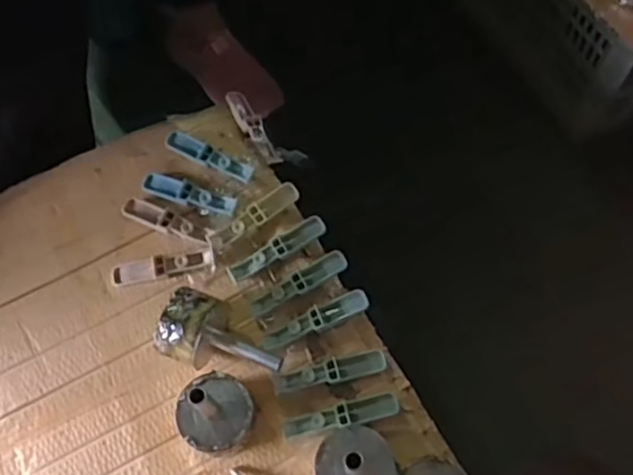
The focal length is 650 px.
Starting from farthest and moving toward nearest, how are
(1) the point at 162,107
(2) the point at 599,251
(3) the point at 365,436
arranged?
1. (2) the point at 599,251
2. (1) the point at 162,107
3. (3) the point at 365,436

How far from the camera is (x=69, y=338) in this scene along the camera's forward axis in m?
0.607

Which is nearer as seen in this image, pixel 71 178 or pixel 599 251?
pixel 71 178

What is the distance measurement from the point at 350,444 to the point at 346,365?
0.274ft

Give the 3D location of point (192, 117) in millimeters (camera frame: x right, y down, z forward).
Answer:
(-137, -132, 718)

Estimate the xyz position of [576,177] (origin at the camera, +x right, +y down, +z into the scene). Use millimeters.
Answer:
(520, -121, 1305)

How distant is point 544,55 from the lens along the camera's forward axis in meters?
1.203

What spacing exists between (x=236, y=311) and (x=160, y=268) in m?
0.083

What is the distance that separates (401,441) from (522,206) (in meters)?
1.004

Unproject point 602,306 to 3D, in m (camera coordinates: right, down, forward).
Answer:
(0.669, 0.163, 1.529)

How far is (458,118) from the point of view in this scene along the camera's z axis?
1431 millimetres

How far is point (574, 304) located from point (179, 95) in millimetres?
1054

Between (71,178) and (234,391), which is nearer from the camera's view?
(234,391)

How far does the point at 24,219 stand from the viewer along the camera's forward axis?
667 mm

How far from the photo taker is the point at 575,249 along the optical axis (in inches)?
57.14

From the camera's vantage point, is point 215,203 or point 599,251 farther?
point 599,251

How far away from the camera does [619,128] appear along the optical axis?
114.6 centimetres

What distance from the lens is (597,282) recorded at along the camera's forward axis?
1.481m

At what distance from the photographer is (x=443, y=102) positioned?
1424 mm

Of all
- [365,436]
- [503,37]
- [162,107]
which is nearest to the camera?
[365,436]

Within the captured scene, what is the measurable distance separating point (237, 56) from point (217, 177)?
459 mm

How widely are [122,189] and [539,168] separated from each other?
968mm

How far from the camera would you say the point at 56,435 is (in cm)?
57.1
